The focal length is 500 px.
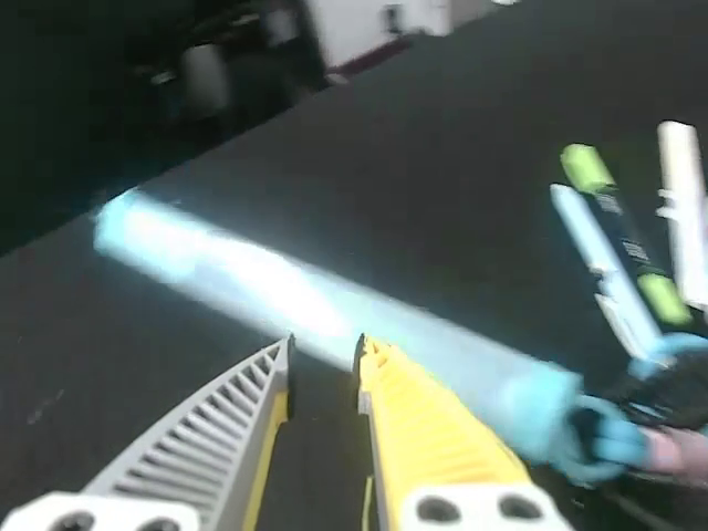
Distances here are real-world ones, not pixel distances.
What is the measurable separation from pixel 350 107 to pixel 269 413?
41.7 centimetres

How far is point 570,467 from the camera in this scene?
0.572 feet

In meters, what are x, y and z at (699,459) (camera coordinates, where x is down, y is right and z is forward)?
(0.065, 0.116, 0.162)

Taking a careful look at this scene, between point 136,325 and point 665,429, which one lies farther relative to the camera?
point 136,325

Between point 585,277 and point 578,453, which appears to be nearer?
point 578,453

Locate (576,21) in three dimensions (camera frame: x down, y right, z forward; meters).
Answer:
(-0.217, 0.214, 0.460)

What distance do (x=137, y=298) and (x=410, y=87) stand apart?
1.009 ft

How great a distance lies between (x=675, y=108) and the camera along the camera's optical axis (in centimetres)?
36.0

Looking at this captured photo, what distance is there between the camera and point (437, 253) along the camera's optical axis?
0.342 m

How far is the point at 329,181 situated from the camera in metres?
0.425

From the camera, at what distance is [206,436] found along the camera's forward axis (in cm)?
9.5

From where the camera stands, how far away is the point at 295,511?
262mm

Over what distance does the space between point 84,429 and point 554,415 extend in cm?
30.4

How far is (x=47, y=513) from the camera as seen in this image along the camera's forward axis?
0.071 meters

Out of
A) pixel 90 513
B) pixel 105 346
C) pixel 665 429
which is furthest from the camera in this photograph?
pixel 105 346

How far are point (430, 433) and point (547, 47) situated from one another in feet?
1.483

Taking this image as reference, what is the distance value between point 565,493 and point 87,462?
0.279 metres

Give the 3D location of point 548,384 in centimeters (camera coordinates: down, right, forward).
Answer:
(4.1, 6.8, 16.7)

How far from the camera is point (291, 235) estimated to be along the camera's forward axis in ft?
1.304

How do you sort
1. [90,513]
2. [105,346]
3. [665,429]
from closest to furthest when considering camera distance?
1. [90,513]
2. [665,429]
3. [105,346]

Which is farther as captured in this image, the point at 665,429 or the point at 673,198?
the point at 673,198

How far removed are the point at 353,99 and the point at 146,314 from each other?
0.277m

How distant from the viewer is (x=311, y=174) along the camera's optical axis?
0.439 metres
